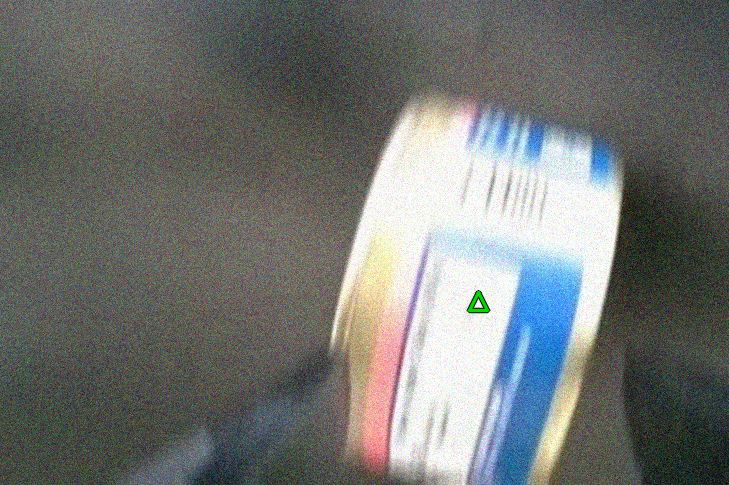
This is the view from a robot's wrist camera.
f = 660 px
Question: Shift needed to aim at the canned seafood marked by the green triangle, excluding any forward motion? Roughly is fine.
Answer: 0.00 meters to the left, 0.01 meters up.

